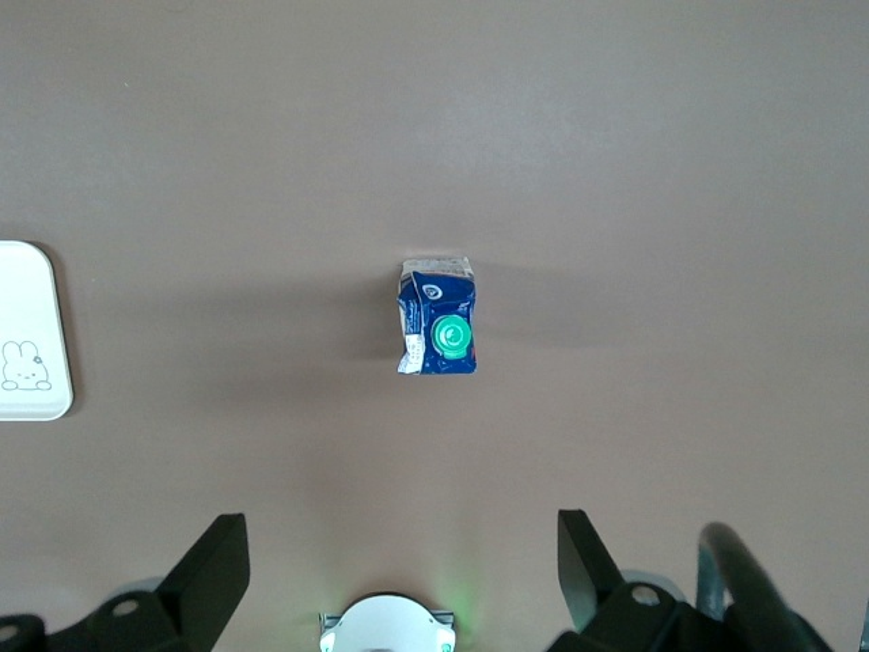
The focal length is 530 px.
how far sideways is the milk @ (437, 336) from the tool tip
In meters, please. right 0.014 meters
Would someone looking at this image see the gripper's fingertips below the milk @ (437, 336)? yes
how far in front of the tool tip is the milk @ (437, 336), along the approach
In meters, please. 0.271 meters
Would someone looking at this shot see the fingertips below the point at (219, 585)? no
